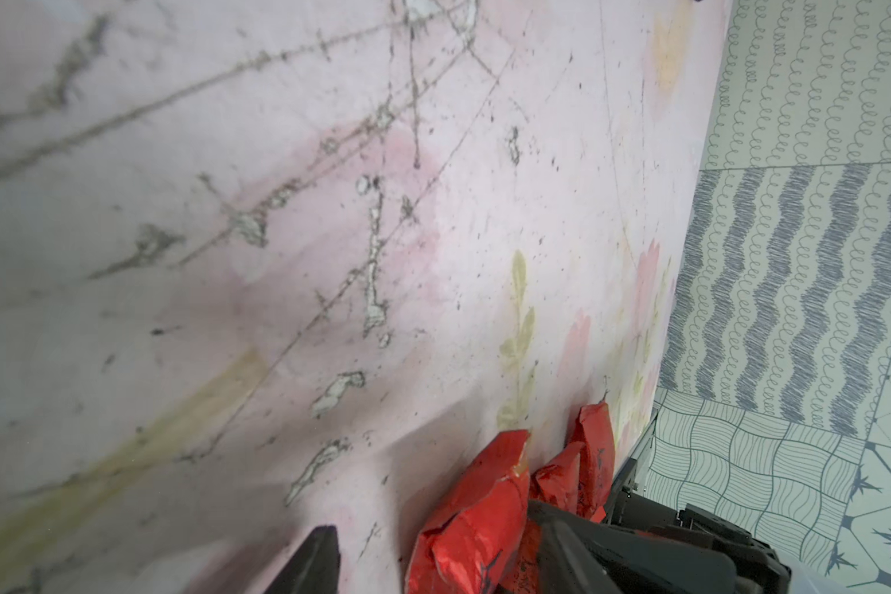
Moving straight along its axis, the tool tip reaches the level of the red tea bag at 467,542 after 0.9 inches.
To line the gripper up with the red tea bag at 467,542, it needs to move 0.4 inches to the right.
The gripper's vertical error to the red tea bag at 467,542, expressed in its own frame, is 1.1 inches down.
